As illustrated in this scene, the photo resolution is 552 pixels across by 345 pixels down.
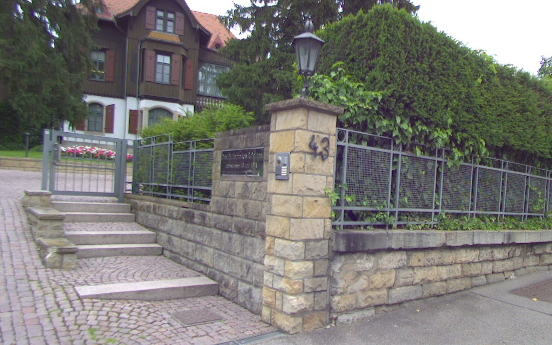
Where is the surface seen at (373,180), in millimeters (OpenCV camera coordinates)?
(1123, 83, 4756)

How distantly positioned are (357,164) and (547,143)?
4.15 metres

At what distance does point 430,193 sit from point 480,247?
3.83ft

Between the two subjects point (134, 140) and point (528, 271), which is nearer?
point (528, 271)

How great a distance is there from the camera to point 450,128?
5182 mm

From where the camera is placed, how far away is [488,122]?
5.68 m

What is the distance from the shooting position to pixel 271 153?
433 centimetres

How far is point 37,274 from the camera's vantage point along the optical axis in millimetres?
4831

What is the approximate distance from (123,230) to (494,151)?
19.6 ft

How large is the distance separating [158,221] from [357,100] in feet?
13.4

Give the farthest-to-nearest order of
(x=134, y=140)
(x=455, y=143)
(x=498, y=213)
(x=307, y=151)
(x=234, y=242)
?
(x=134, y=140), (x=498, y=213), (x=455, y=143), (x=234, y=242), (x=307, y=151)

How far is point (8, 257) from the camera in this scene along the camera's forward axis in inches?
204

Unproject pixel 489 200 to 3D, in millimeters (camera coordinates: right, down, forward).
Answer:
(3234, 407, 6095)

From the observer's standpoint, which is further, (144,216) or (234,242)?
(144,216)

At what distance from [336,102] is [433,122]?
149 cm

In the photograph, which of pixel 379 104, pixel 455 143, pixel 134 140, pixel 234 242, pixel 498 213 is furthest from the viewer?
pixel 134 140

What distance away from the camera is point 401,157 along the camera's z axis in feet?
15.7

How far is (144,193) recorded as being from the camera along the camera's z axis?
8.44 metres

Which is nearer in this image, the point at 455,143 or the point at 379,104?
the point at 379,104

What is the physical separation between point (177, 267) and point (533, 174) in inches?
235

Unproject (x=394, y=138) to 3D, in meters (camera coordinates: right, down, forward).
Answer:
(1.38, -0.38, 4.82)

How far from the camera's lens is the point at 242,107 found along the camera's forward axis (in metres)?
5.94

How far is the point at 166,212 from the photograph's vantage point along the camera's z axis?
6.83m
